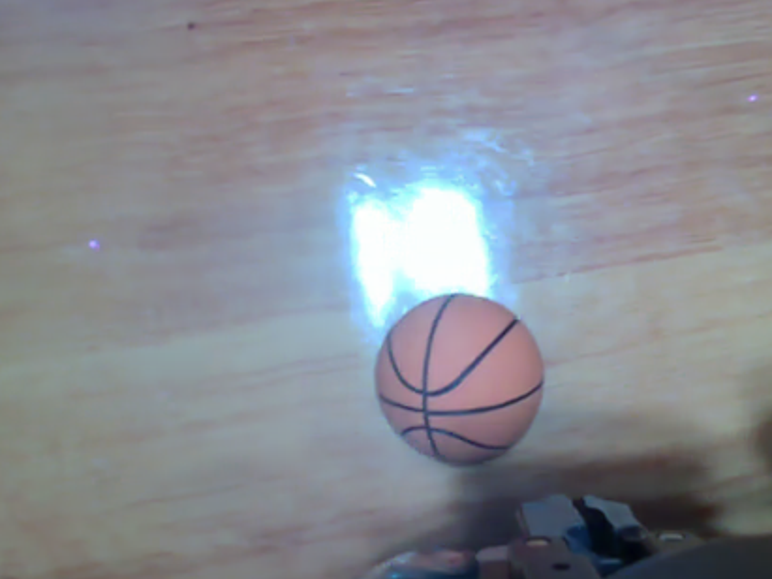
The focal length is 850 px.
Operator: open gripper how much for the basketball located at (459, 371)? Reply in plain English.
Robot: Width-wise, the basketball located at (459, 371) comes in at 2.3 inches.
